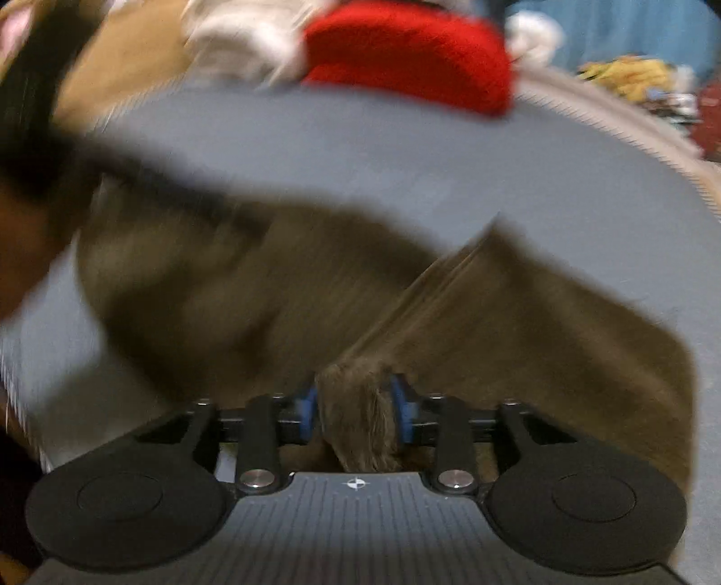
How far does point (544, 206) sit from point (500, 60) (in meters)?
0.493

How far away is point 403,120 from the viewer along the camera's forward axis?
0.631m

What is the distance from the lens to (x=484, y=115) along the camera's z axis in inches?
27.48

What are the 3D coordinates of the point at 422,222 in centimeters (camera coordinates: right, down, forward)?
(7.3, -9.1, 37.4)

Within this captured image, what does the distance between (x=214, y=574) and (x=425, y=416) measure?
0.073m

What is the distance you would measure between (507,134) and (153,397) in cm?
77.7

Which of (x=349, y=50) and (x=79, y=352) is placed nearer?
(x=79, y=352)

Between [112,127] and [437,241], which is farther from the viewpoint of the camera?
[112,127]

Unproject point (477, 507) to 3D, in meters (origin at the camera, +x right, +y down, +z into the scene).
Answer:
(0.021, 0.036, 0.049)

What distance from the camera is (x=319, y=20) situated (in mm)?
684

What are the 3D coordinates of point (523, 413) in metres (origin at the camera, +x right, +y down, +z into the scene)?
(0.046, 0.030, 0.082)

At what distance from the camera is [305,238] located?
0.941 feet

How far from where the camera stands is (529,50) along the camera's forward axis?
35.03 inches

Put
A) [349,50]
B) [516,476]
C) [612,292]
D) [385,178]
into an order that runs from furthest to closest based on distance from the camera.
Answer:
1. [349,50]
2. [385,178]
3. [612,292]
4. [516,476]

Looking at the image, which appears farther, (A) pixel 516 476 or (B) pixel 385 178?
(B) pixel 385 178

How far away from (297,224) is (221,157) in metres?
0.312

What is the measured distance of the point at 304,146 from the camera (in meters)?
0.519

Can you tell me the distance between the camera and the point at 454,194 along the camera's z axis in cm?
42.4

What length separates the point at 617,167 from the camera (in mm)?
610

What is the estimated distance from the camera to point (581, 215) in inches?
16.53

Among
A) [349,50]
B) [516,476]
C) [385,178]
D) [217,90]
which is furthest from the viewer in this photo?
[217,90]

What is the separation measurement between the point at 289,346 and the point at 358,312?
0.162ft

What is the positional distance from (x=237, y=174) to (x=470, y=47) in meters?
0.594
